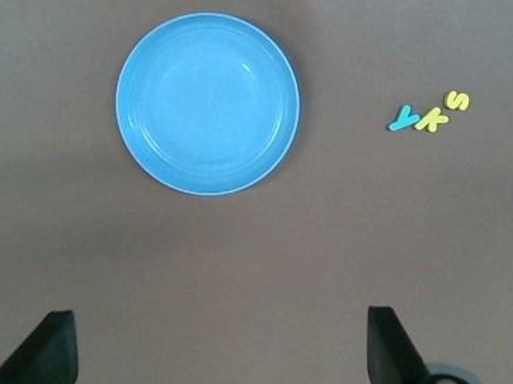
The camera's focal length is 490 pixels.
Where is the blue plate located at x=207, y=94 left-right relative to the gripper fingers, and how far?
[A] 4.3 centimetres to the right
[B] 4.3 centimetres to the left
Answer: [B]
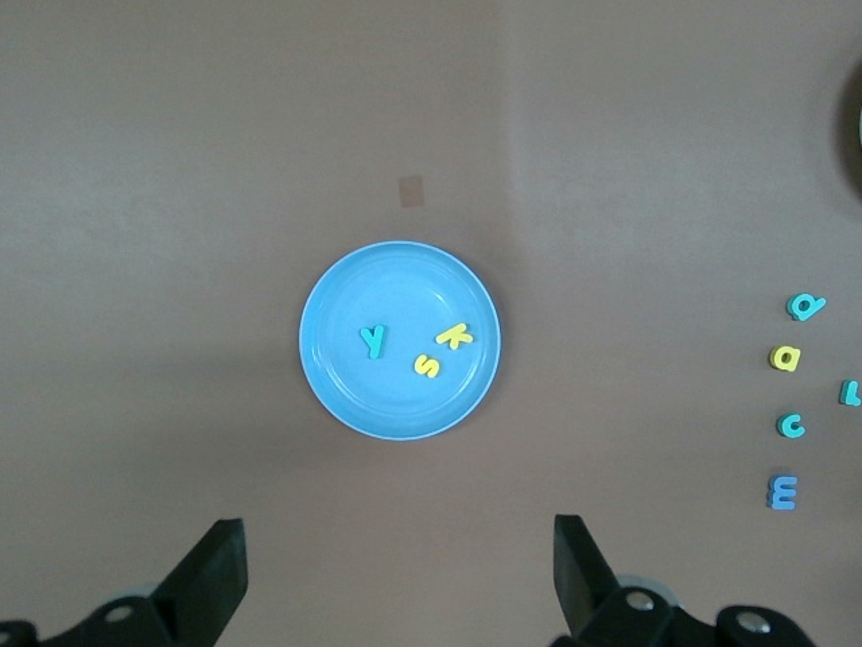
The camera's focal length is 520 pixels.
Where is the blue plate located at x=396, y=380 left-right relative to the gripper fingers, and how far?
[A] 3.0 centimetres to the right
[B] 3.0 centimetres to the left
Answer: [B]
